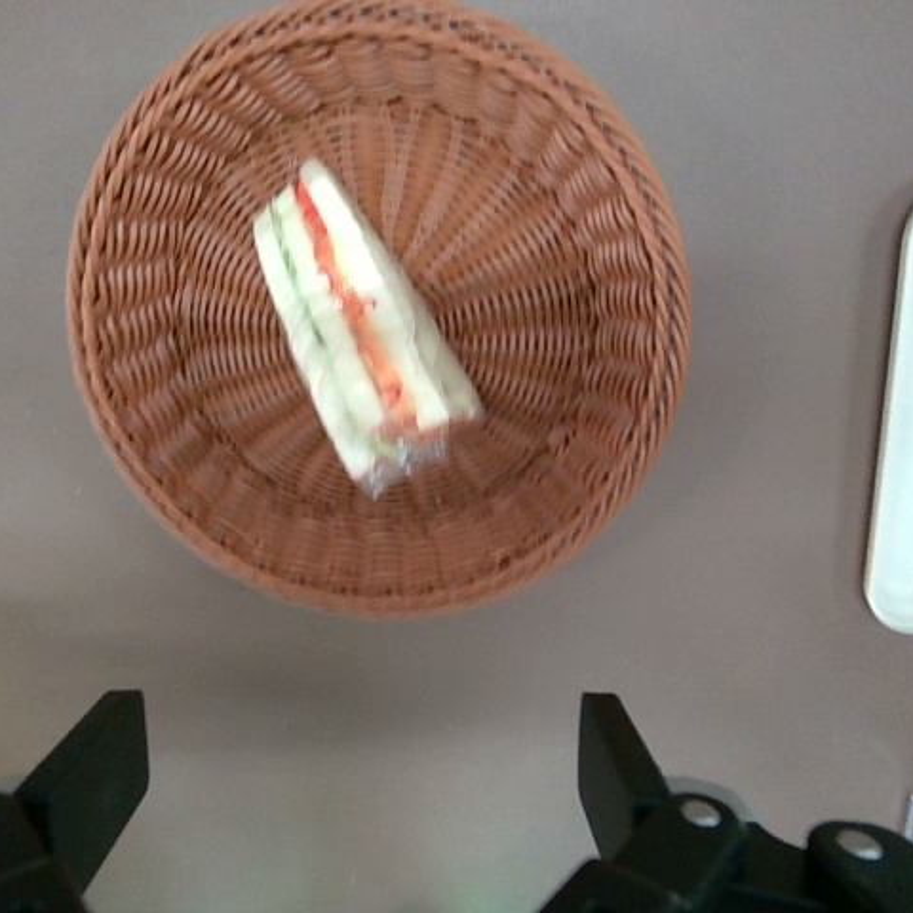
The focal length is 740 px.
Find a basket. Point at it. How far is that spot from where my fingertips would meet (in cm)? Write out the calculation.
Where the fingertips would meet: at (368, 702), depth ≈ 16.3 cm
Basket: at (518, 198), depth ≈ 35.6 cm
Ahead = object depth - fingertip depth = 35.6 - 16.3 = 19.3 cm
Right of the fingertips ≈ 5.8 cm
Down from the fingertips ≈ -18.2 cm
Distance = sqrt(ahead^2 + right^2 + down^2) = sqrt(19.3^2 + 5.8^2 + (-18.2)^2) = 27.2 cm
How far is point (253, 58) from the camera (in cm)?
30.4
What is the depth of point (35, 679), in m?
0.494
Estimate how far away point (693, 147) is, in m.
0.358
